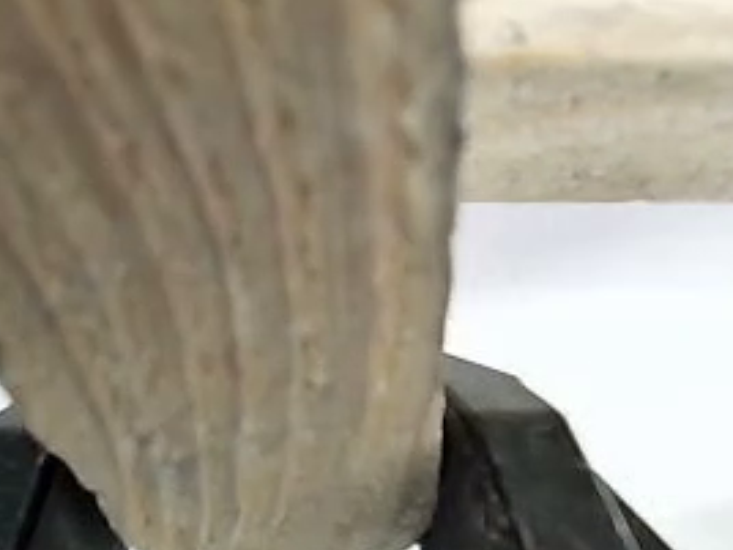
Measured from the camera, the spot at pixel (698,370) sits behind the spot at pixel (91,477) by 0.093 m.
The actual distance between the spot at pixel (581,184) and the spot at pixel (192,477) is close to 0.129 m.
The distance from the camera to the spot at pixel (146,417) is 0.059 m.
